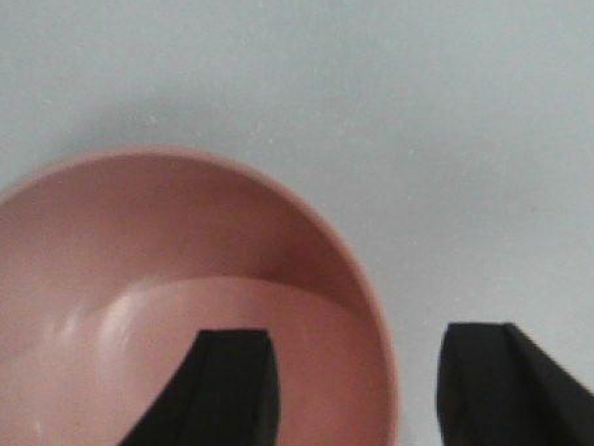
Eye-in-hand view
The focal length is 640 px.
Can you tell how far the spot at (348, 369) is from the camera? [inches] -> 7.9 in.
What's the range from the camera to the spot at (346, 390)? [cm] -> 20.0 cm.
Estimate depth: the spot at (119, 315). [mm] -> 229 mm.
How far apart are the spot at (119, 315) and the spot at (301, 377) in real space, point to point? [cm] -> 6.7 cm.
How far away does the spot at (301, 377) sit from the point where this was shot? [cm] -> 21.5 cm.
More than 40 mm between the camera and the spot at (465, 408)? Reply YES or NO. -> YES.
